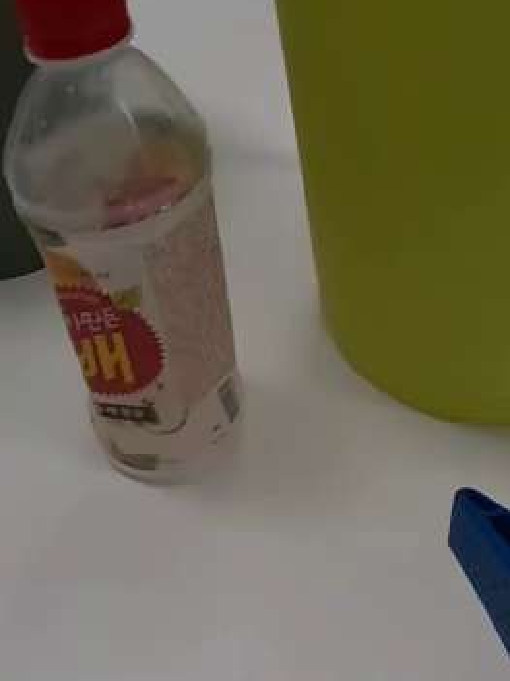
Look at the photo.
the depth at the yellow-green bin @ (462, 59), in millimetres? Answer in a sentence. From where the picture was taken, the yellow-green bin @ (462, 59) is about 204 millimetres away.
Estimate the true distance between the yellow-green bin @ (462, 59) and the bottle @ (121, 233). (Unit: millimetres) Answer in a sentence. The real-world distance between the yellow-green bin @ (462, 59) and the bottle @ (121, 233) is approximately 106 millimetres.
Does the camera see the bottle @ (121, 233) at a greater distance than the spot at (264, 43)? no
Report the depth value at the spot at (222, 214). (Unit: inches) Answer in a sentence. The distance from the camera to the spot at (222, 214) is 18 inches.
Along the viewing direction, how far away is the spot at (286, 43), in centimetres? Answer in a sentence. From the lens, the spot at (286, 43) is about 26 centimetres away.
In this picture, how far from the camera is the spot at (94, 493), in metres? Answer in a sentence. In camera coordinates, the spot at (94, 493) has a depth of 0.32 metres.
